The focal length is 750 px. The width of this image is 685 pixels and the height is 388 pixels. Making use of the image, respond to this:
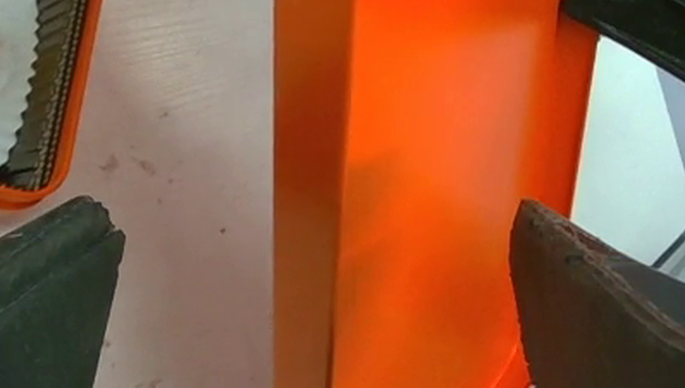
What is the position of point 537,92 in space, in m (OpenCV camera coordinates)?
(0.074, -0.039, 0.282)

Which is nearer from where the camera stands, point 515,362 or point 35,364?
point 35,364

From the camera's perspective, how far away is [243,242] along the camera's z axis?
343 mm

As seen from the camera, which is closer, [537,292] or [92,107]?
[537,292]

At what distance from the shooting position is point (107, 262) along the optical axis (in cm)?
14.4

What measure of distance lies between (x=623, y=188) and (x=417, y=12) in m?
0.536

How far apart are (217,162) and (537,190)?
14.1cm

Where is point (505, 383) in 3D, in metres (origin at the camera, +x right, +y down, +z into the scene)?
(0.072, 0.083, 0.337)

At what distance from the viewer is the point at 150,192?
1.021ft

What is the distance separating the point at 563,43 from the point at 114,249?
206mm

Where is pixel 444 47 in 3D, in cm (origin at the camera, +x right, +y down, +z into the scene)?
(2.6, -3.8, 19.0)

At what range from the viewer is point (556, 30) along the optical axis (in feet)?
0.945

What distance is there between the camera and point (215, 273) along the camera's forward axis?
0.330 metres

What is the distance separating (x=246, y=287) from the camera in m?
0.343

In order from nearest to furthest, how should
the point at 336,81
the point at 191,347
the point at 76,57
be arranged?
the point at 336,81, the point at 76,57, the point at 191,347

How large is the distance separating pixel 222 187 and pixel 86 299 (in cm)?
20.7

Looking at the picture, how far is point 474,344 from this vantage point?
0.283m

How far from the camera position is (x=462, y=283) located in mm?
252

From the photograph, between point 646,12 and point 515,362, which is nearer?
point 646,12

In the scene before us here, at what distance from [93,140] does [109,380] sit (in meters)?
0.092

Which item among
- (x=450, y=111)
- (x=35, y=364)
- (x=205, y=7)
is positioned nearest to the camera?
(x=35, y=364)

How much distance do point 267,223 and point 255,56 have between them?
0.269 feet

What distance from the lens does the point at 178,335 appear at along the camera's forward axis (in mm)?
313
